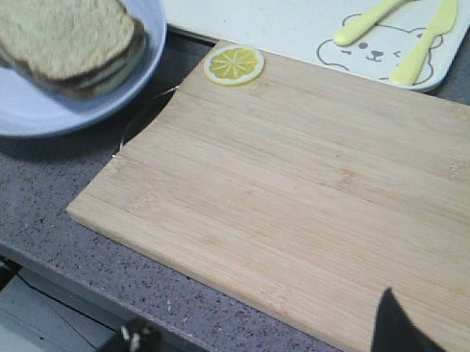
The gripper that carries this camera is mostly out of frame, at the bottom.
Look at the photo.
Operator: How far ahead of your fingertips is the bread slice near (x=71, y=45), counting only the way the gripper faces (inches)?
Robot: 14.3 inches
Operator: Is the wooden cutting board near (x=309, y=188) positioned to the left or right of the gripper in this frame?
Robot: right
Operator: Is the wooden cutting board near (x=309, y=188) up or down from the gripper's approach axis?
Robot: down
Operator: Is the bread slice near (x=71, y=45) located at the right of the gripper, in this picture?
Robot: no
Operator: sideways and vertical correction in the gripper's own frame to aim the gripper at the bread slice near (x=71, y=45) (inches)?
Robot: left: 6.8 inches; up: 2.6 inches
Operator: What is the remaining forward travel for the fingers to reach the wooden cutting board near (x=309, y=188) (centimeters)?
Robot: 25.4 centimeters
